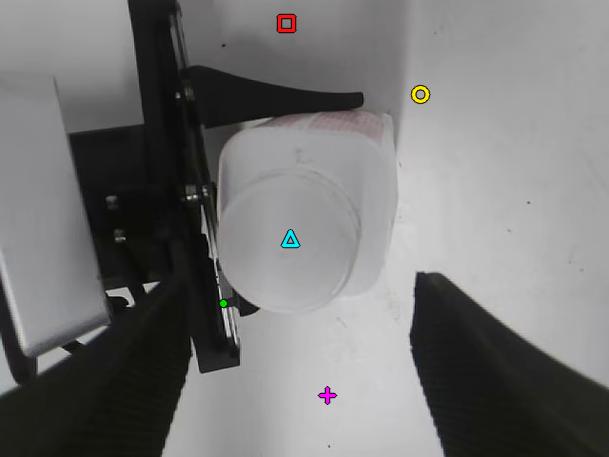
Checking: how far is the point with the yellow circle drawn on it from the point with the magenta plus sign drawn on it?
Approximately 18.5 cm.
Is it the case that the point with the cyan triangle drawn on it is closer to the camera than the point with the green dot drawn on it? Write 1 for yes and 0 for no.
1
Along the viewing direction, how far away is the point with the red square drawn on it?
Approximately 22.4 cm.
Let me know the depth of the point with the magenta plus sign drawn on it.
Approximately 28.8 cm.
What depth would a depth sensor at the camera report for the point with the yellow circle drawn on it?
Approximately 22.2 cm.
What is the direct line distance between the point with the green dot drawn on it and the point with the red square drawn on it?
Approximately 13.5 cm.
